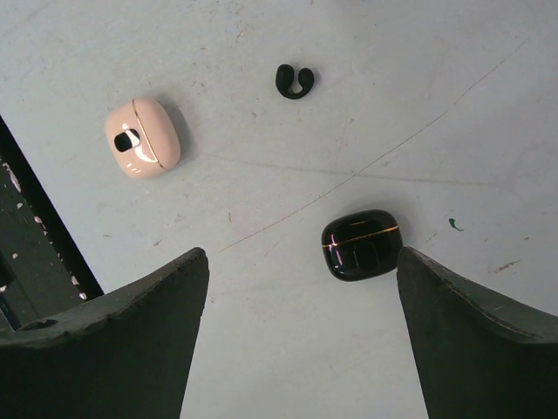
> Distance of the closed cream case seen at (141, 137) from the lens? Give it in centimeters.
I'd estimate 25.8 centimeters.
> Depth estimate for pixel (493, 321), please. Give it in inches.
Depth: 2.9 inches.
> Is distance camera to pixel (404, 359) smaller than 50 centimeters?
yep
